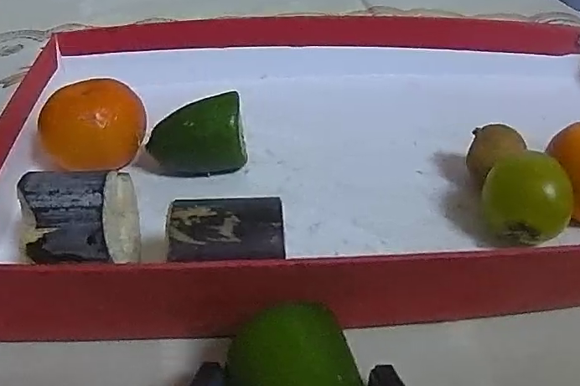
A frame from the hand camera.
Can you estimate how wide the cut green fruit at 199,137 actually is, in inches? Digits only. 1.5
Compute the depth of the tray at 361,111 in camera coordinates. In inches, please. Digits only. 11.7
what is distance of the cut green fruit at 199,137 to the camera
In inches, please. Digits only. 9.2
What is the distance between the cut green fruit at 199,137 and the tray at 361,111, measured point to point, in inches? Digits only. 3.8
